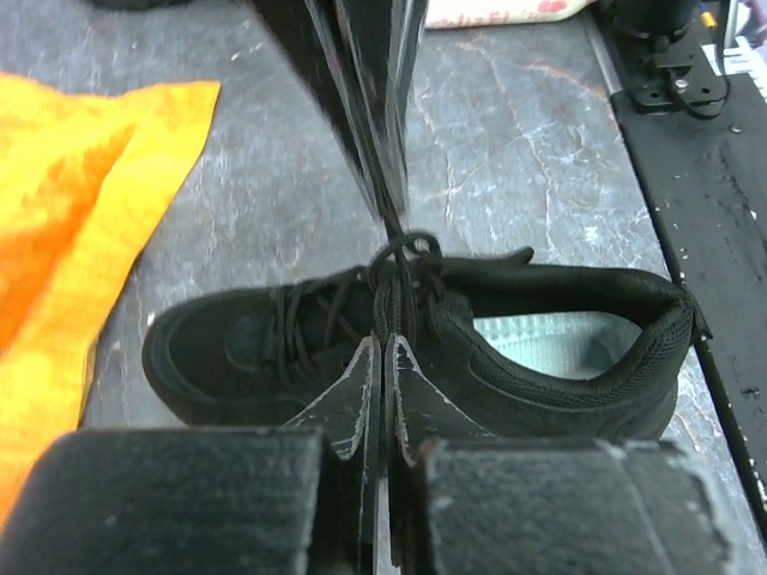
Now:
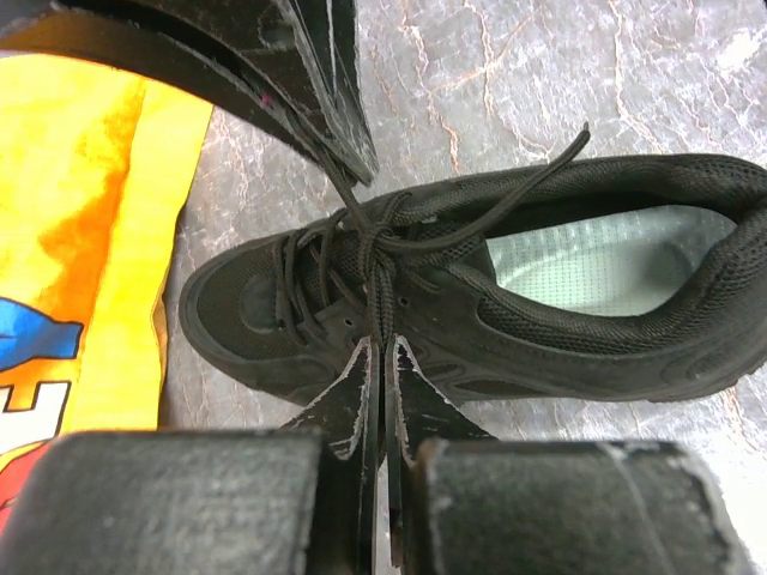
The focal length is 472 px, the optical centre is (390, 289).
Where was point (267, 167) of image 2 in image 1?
[240, 231]
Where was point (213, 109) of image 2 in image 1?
[192, 170]
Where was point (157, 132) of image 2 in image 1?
[133, 177]
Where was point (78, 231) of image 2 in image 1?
[30, 250]
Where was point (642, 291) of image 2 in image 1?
[582, 371]
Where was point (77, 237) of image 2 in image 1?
[27, 256]
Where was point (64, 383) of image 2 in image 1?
out of view
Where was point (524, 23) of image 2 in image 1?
[480, 166]
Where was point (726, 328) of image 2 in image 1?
[650, 393]
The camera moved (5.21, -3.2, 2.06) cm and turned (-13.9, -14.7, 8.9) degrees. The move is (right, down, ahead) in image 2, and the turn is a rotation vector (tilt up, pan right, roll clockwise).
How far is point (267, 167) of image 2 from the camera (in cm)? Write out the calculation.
In image 1: (240, 231)
Lens distortion: small
Without the rotation = (240, 231) rotated by (13.9, 14.7, -8.9) degrees = (345, 130)
Disparity in x = 345 - 267 = 78 px
Pixels from centre = 345 - 390 = -45 px
Depth = (focal length * move right - pixels from centre * move ahead) / disparity = (472 * 5.21 - (-45) * 2.06) / 78 = (2459.12 - (-92.7)) / 78 = 2551.82 / 78 = 32.7 cm
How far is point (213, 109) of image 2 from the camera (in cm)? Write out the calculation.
In image 1: (192, 170)
Lens distortion: small
Without the rotation = (192, 170) rotated by (13.9, 14.7, -8.9) degrees = (288, 77)
Disparity in x = 288 - 213 = 75 px
Pixels from centre = 288 - 390 = -102 px
Depth = (focal length * move right - pixels from centre * move ahead) / disparity = (472 * 5.21 - (-102) * 2.06) / 75 = (2459.12 - (-210.12)) / 75 = 2669.24 / 75 = 35.6 cm
